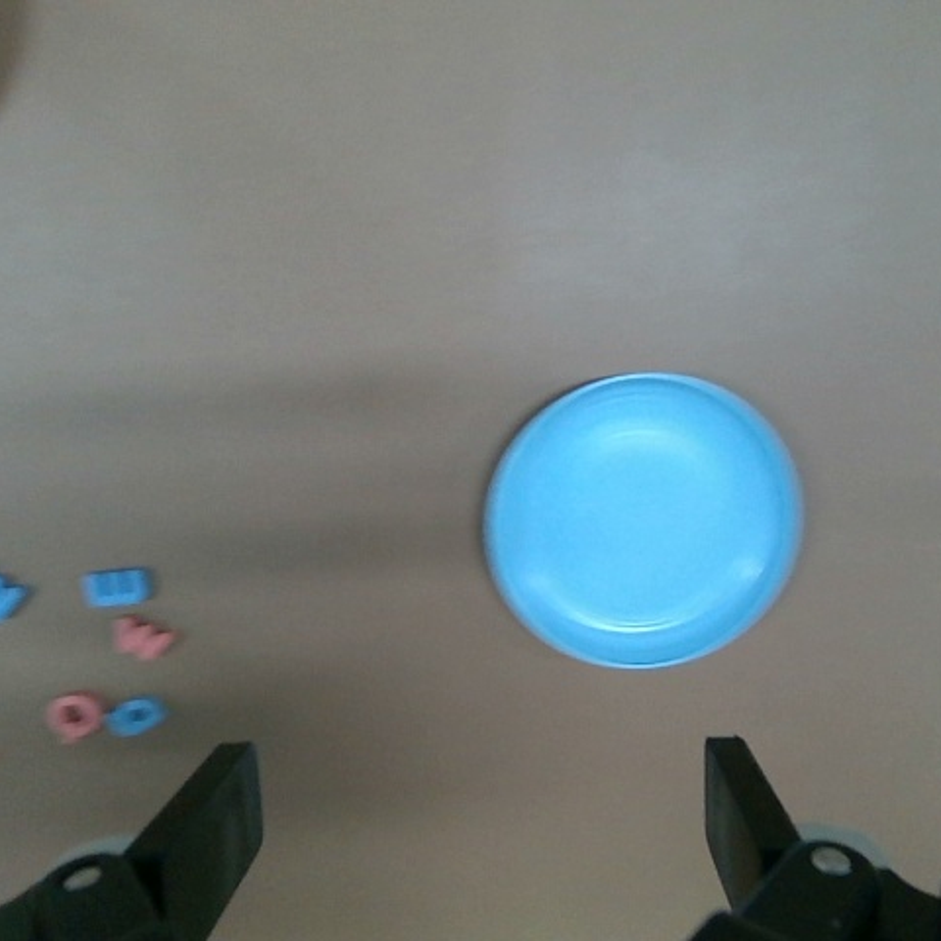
To get my fingers lined up with the plate at (649, 518), which way and how far do I move sideways? Answer in millimeters. Leave out the unit. Use signs: + is left.

-91

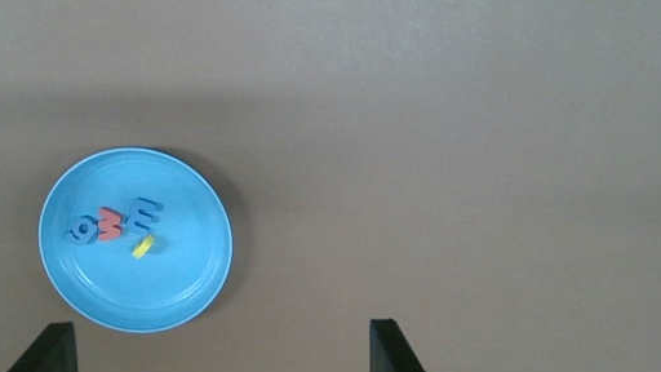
To get my fingers lined up with the blue plate at (101, 293), which way and how far do I move sideways? Answer in millimeters. Leave out the unit. Count left as positive.

+153

